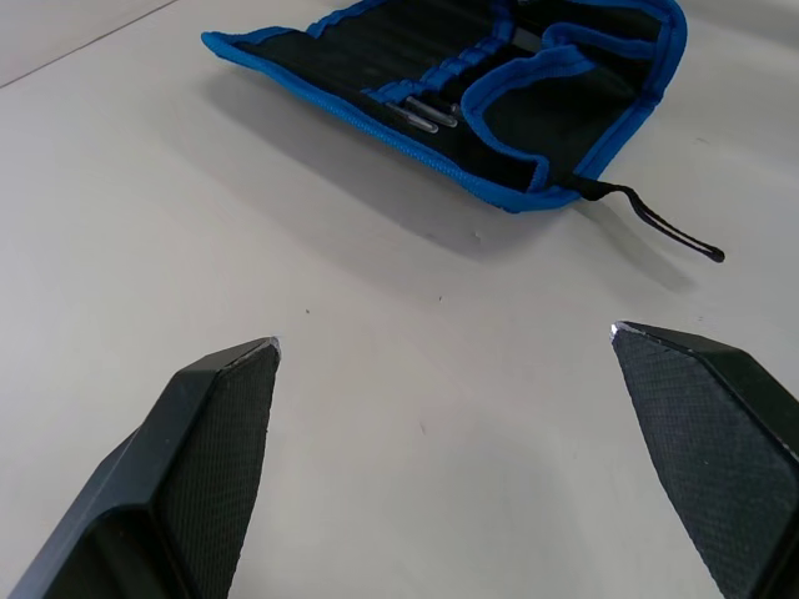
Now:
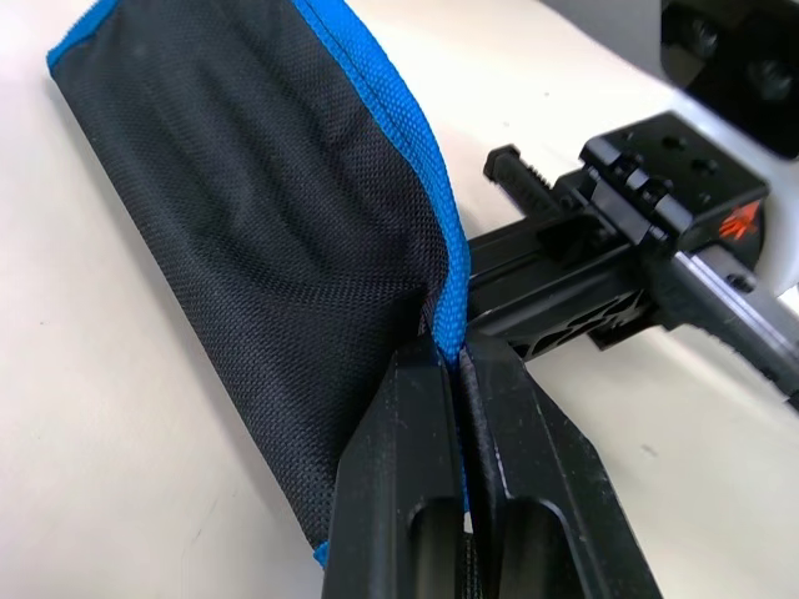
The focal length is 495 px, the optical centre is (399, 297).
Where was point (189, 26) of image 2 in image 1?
out of view
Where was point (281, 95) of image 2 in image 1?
out of view
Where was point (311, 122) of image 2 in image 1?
out of view
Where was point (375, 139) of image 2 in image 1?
out of view
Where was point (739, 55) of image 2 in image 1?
out of view
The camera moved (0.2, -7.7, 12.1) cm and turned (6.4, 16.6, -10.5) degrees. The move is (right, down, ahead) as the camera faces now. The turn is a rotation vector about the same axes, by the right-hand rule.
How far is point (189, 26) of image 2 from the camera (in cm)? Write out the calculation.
In image 1: out of view, so can't triangulate
Depth by eye ≈ 15.4 cm
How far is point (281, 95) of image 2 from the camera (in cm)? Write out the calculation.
In image 1: out of view, so can't triangulate
Depth by eye ≈ 13.2 cm
